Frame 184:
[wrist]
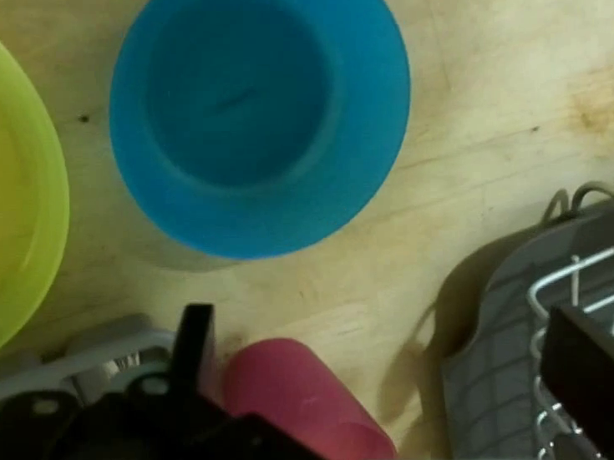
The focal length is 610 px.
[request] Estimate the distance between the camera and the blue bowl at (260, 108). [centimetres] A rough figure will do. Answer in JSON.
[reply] {"estimate_cm": 28}
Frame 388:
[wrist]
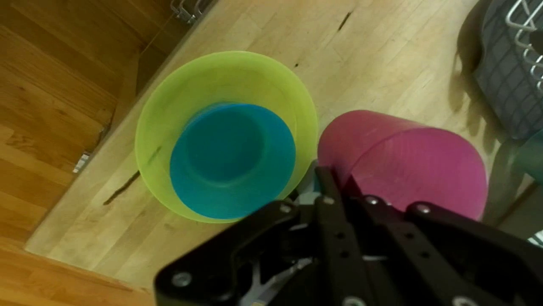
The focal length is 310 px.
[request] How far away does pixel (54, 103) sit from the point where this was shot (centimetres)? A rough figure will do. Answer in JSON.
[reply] {"estimate_cm": 104}
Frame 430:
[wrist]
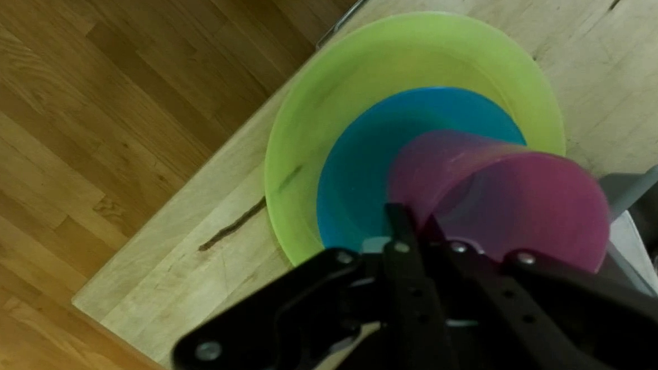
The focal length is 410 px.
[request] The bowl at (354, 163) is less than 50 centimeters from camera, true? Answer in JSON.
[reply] {"estimate": true}
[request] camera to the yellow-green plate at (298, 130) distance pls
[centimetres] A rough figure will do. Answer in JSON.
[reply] {"estimate_cm": 24}
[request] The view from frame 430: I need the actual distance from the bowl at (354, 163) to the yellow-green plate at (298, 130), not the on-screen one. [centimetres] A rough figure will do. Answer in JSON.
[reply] {"estimate_cm": 5}
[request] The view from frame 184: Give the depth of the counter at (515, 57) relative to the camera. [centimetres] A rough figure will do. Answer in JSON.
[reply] {"estimate_cm": 32}
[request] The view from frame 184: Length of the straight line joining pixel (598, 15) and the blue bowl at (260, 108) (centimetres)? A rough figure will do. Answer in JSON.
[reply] {"estimate_cm": 18}
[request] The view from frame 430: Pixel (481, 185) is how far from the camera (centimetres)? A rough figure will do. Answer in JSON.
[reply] {"estimate_cm": 20}
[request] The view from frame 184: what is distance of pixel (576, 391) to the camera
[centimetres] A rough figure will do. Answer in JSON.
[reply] {"estimate_cm": 15}
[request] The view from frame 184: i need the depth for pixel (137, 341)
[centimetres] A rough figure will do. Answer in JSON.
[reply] {"estimate_cm": 26}
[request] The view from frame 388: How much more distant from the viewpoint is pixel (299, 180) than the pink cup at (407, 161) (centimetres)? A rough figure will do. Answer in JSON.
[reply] {"estimate_cm": 17}
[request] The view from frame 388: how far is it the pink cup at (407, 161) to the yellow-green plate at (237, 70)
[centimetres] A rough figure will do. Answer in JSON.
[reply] {"estimate_cm": 18}
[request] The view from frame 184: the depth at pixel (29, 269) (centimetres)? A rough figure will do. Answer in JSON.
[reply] {"estimate_cm": 26}
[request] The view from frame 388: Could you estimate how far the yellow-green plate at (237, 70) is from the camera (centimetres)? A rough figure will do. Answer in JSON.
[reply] {"estimate_cm": 30}
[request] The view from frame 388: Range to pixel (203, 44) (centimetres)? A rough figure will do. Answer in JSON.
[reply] {"estimate_cm": 28}
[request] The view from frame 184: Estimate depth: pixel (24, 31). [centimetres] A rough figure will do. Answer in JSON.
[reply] {"estimate_cm": 24}
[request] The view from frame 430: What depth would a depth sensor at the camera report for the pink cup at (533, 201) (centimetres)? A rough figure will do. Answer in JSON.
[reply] {"estimate_cm": 18}
